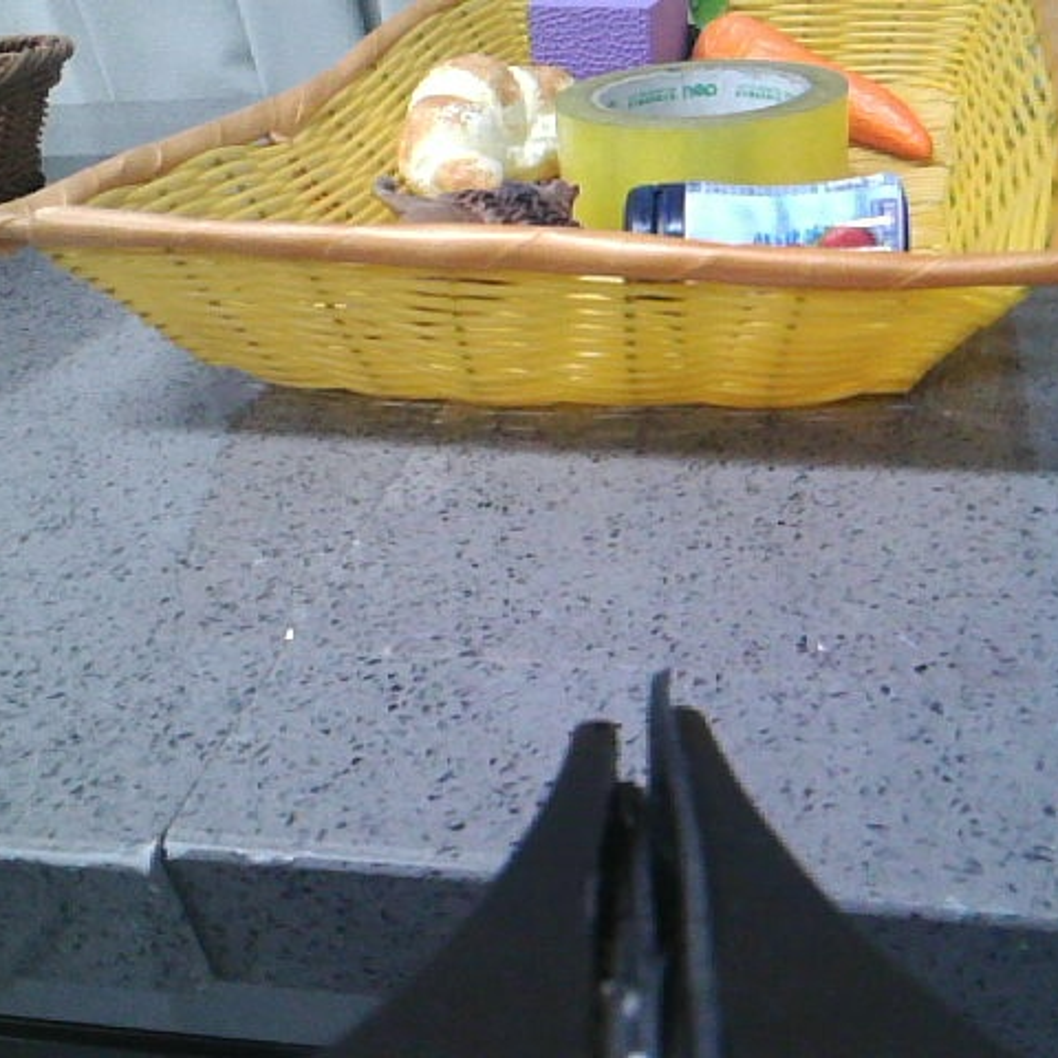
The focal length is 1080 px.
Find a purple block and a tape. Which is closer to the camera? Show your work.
Purple block: at (591, 38), depth ~ 49.4 cm
Tape: at (732, 122), depth ~ 36.6 cm
Compare the depths: 36.6 < 49.4
Answer: tape
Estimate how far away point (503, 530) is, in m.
0.272
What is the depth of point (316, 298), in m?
0.286
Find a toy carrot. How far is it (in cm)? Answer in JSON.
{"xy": [884, 122], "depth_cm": 47.2}
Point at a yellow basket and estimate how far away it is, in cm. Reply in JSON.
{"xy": [243, 232], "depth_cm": 27.2}
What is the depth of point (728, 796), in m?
0.093
